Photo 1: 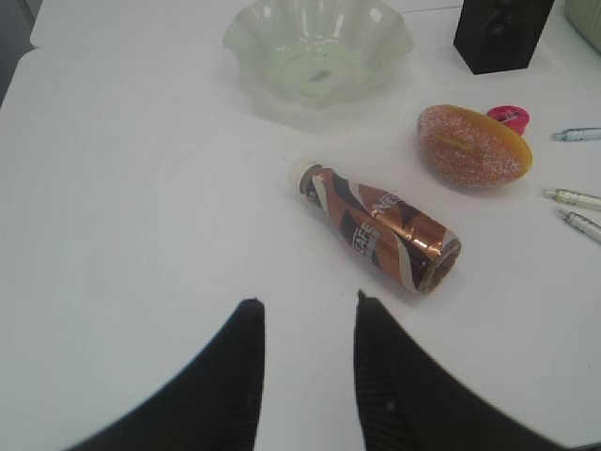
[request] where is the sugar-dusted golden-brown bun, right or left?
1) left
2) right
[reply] 2
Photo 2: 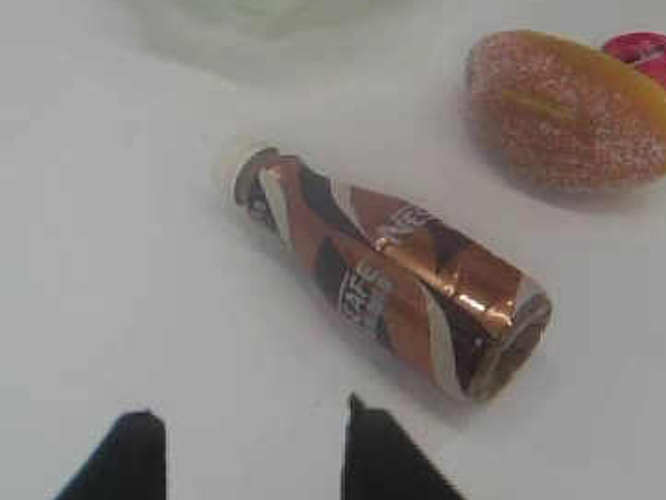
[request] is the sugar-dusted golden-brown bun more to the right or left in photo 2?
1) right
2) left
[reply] 1
